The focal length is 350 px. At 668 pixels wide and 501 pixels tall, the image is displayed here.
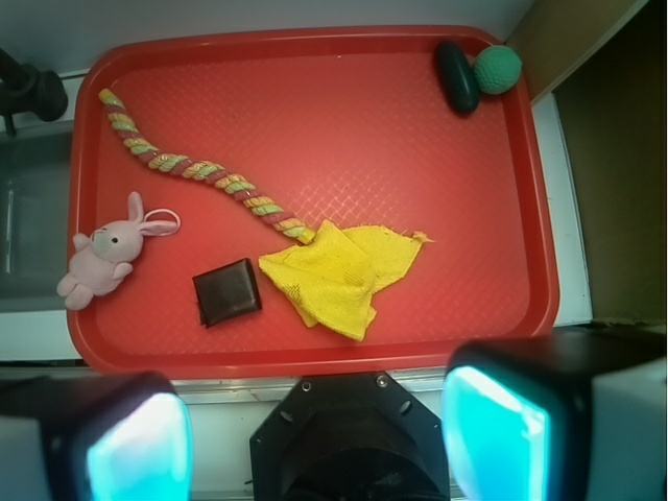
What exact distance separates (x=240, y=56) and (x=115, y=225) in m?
0.18

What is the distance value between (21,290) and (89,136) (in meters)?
0.15

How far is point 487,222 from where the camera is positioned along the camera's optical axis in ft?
0.95

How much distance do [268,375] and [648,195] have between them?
1.015ft

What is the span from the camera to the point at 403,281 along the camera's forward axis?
11.19 inches

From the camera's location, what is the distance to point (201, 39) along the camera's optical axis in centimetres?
29.8

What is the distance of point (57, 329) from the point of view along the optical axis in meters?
0.29

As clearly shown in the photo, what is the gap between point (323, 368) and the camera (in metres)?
0.27

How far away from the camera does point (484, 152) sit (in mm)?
296

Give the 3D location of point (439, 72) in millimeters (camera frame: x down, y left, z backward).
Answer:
(-163, -109, -298)

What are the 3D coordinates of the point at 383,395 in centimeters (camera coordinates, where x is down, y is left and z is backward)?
(10.5, -5.0, -25.6)

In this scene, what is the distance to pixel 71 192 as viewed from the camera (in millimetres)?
283

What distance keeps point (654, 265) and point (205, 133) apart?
36.6 centimetres

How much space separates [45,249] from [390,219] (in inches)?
12.29

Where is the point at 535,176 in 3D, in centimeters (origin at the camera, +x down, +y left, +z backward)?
(-6.7, -18.5, -28.2)

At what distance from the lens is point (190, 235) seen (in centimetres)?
28.9

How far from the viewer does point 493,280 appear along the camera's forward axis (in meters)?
0.29

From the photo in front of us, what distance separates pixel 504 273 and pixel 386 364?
12.7 centimetres

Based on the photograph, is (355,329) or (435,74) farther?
(435,74)

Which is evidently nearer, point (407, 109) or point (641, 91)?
point (641, 91)
